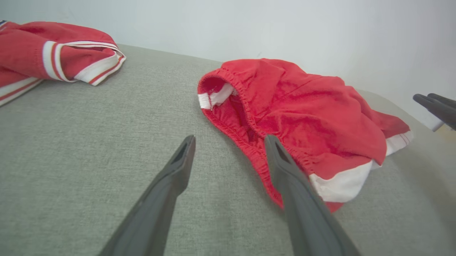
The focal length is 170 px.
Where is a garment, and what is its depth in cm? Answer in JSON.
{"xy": [263, 99], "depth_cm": 22.6}
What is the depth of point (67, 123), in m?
0.174
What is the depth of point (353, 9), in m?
0.540
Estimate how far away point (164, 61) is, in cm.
33.4
